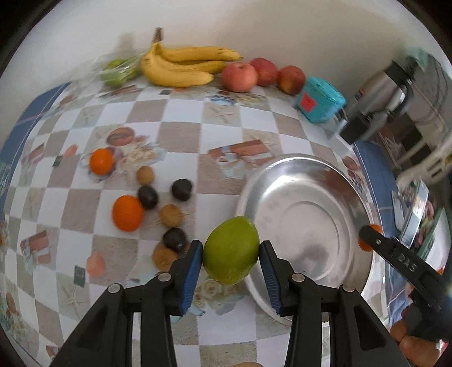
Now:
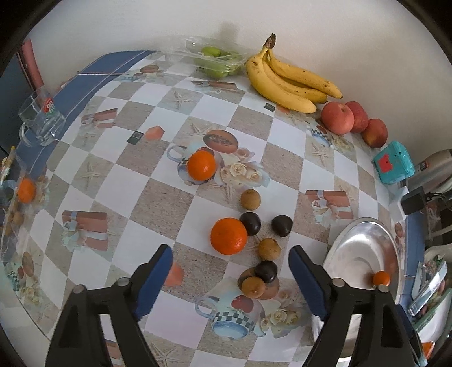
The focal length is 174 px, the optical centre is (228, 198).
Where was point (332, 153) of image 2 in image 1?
[237, 109]
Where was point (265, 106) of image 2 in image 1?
[161, 93]
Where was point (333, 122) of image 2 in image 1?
[233, 82]
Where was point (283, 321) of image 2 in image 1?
[219, 293]
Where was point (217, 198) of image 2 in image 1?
[120, 185]
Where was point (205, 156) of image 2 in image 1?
[99, 153]
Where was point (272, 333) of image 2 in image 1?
[212, 309]
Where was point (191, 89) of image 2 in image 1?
[97, 104]
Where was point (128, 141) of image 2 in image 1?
[54, 165]
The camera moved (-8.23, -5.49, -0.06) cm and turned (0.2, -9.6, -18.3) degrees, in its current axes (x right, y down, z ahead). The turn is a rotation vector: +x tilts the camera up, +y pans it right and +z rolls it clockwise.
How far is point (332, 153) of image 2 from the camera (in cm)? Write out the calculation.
In image 1: (237, 109)
Lens distortion: too large to triangulate
Estimated depth ~ 27.8 cm
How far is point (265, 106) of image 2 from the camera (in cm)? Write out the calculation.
In image 1: (161, 93)
Lens distortion: too large to triangulate
Estimated depth ~ 28.8 cm
